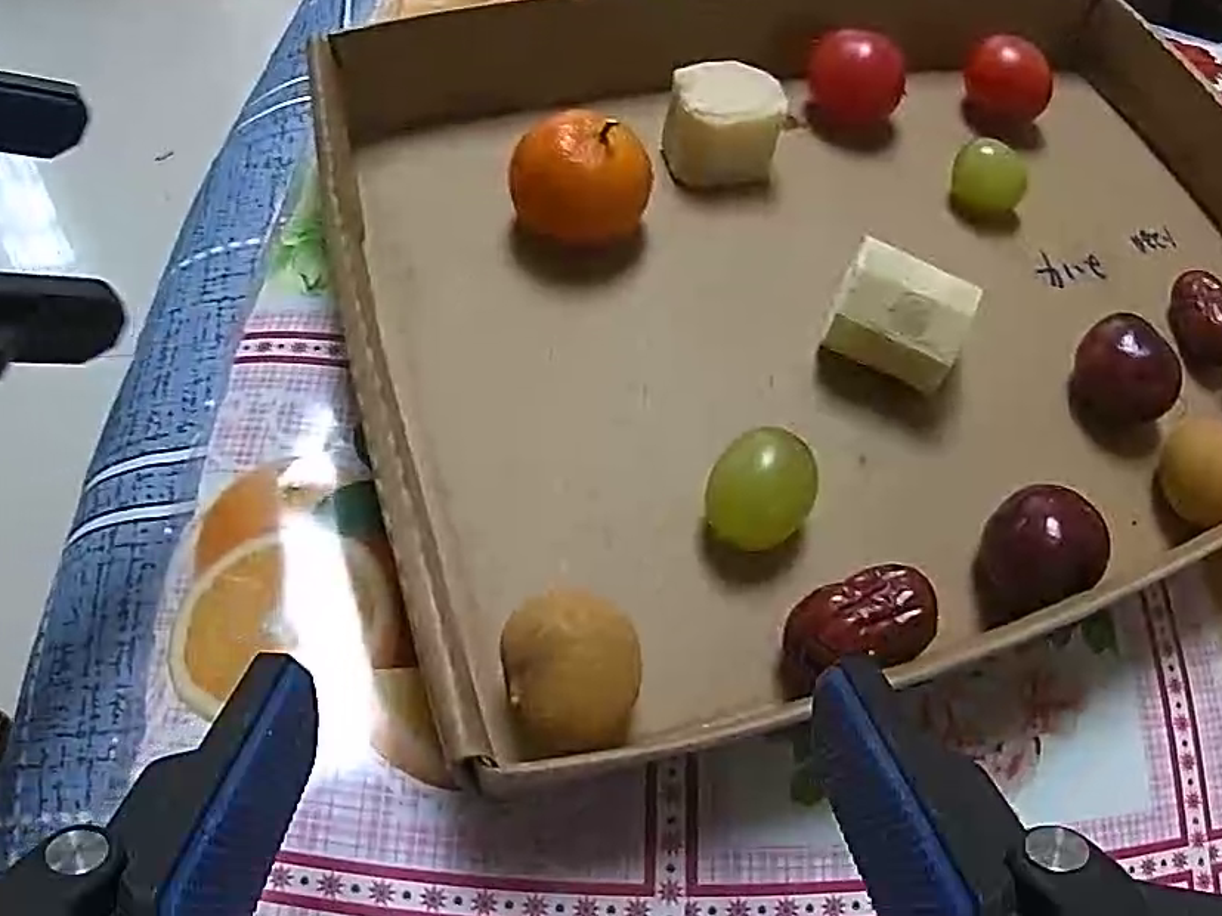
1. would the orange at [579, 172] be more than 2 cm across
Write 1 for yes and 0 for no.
1
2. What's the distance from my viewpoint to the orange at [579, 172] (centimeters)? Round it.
21 cm.
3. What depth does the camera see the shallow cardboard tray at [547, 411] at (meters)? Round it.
0.21 m.
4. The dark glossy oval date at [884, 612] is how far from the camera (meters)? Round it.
0.16 m.
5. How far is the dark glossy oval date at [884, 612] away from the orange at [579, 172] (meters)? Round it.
0.12 m.
